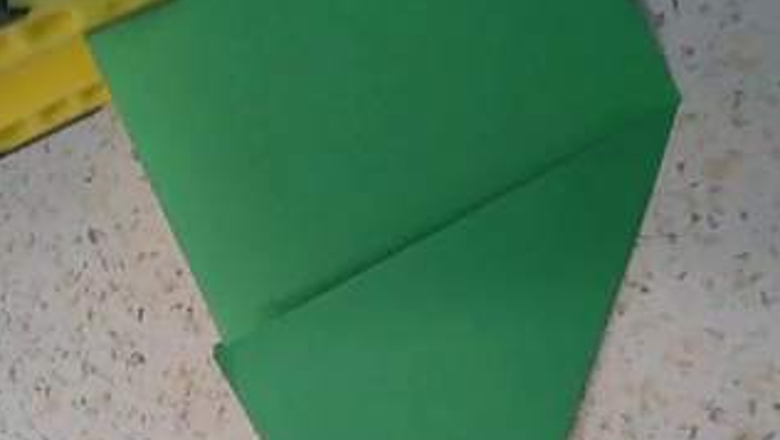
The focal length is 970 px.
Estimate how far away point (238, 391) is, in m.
0.193
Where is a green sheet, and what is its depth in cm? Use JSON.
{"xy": [403, 40], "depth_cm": 18.5}
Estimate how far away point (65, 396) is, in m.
0.272
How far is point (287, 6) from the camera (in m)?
0.190
